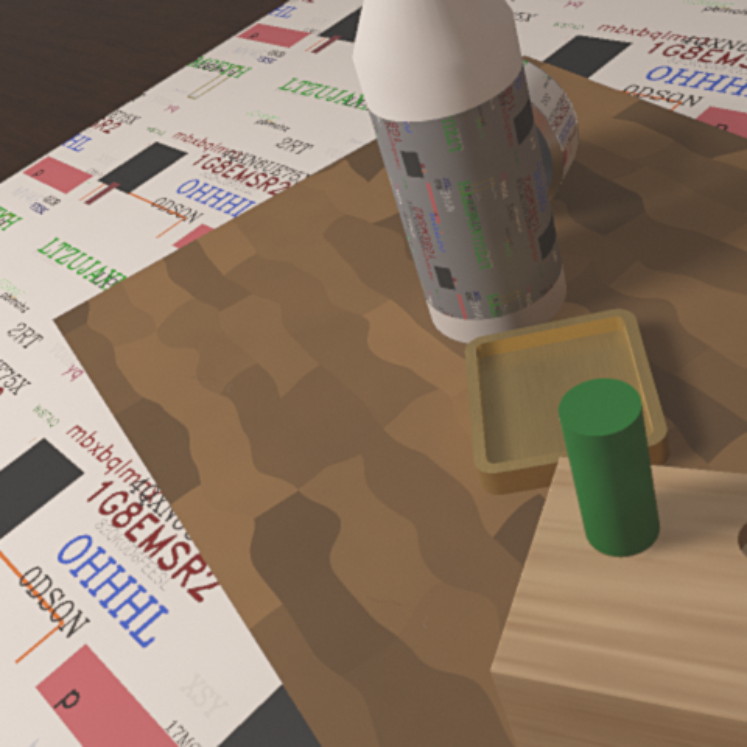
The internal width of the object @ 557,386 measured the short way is 6.5 centimetres.
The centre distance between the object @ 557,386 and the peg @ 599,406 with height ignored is 11.8 centimetres.
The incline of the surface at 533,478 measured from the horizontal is 90°.
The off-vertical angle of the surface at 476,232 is 0°.
